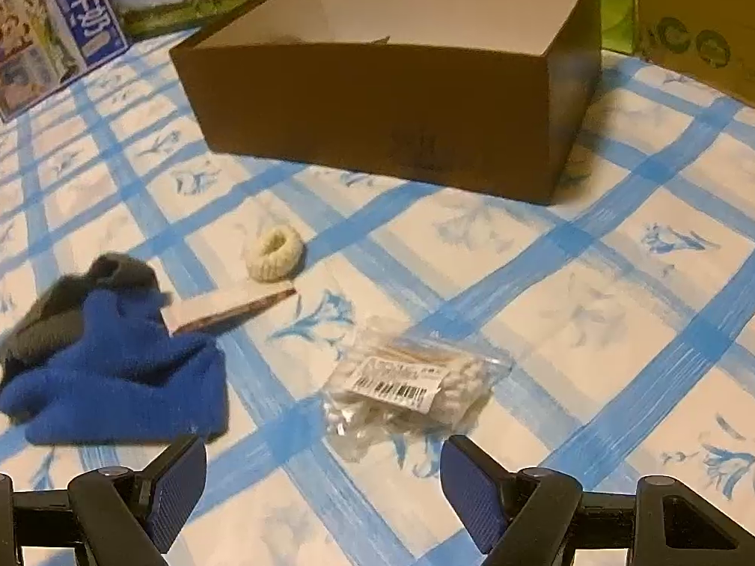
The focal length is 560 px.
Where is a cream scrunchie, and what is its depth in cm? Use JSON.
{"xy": [274, 256], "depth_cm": 38.1}
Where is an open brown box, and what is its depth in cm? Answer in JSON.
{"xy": [378, 108], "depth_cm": 39.5}
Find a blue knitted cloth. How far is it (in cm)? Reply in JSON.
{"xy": [123, 385], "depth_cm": 32.5}
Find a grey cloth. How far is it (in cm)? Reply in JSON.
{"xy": [78, 303], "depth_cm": 35.4}
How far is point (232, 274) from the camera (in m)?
0.41
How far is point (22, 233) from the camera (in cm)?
55.0
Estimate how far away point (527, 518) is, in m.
0.08
